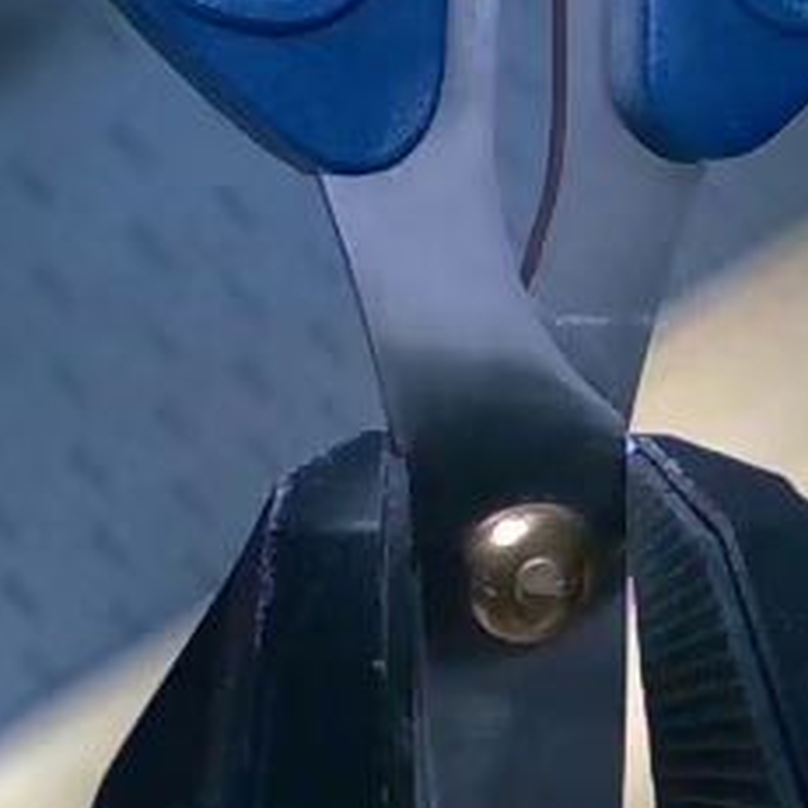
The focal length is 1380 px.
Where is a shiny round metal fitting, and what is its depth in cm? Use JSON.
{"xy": [533, 554], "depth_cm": 10.1}
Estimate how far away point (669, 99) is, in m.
0.09
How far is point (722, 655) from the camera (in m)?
0.07
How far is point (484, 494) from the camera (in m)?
0.10
